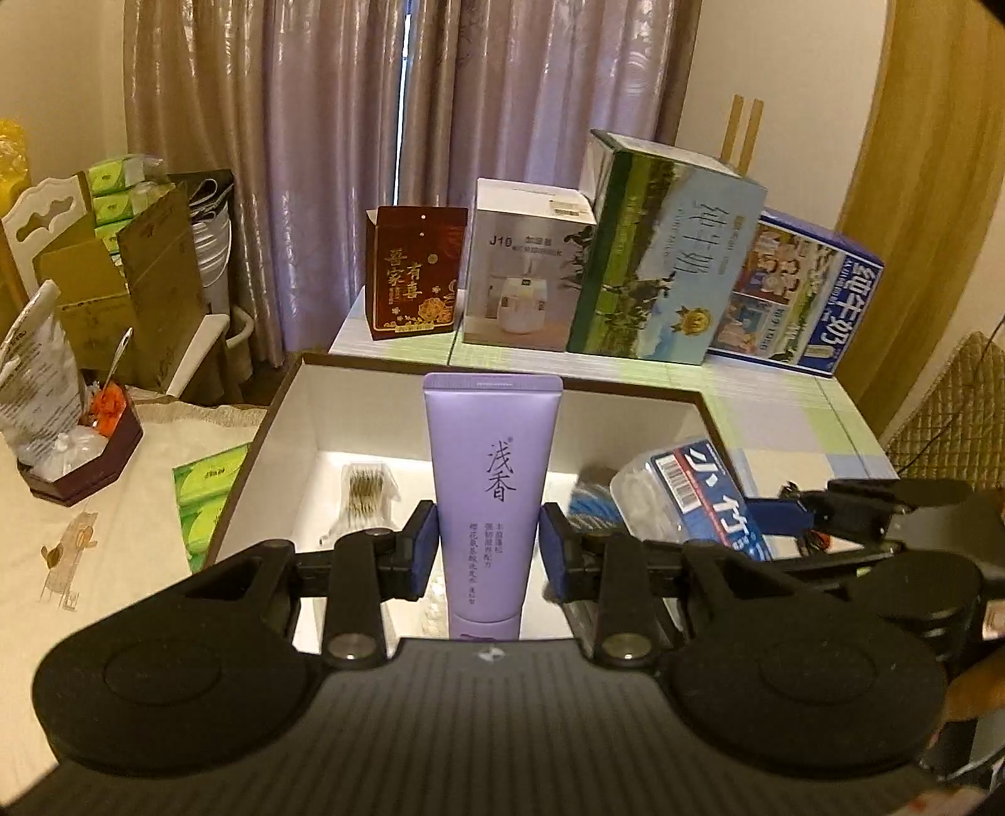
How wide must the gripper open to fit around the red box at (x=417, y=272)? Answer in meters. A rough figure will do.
Just about 0.11 m.
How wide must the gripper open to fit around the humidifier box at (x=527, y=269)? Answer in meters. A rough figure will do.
Just about 0.13 m.
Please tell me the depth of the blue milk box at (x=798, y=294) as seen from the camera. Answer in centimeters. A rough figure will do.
Close to 57 cm.
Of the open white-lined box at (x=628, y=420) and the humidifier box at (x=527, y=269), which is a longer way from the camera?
The humidifier box is the farther one.
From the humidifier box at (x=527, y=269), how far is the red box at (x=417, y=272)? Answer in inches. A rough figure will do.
Just about 5 in.
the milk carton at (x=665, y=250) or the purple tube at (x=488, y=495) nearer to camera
The purple tube is closer to the camera.
